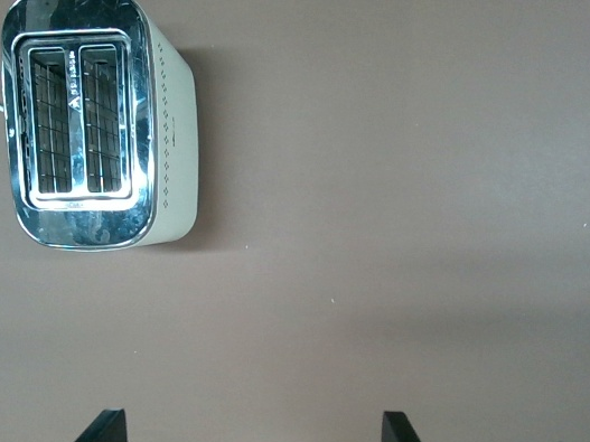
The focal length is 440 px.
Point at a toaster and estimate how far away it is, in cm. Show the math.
Location: (102, 118)
Edges: (6, 125), (196, 125)
Span in pixels = 196 - 6 = 190 px
True span ≈ 20.6 cm
Distance = focal length × true span / span in pixels = 440 × 20.6 / 190 = 47.7 cm
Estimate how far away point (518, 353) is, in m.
0.588
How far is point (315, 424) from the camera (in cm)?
62.2
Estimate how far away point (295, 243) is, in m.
0.597
